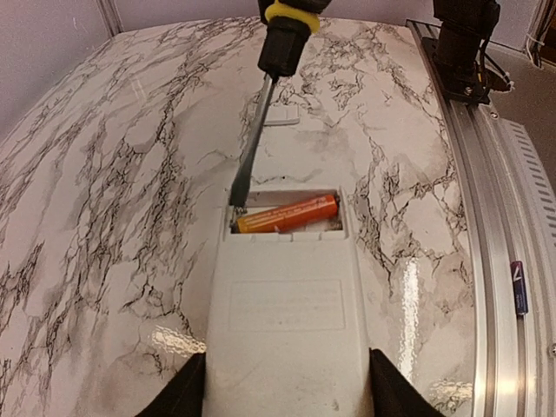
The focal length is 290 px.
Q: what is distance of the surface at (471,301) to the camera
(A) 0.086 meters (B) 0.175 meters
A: B
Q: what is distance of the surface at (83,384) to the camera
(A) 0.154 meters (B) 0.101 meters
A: A
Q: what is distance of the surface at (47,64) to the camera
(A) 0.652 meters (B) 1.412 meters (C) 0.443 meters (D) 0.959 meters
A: C
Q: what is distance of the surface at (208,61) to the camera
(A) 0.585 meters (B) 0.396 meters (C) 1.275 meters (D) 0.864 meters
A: B
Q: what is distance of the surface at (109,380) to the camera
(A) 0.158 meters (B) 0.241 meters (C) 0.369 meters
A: A
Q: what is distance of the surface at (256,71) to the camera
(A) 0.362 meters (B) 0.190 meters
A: A
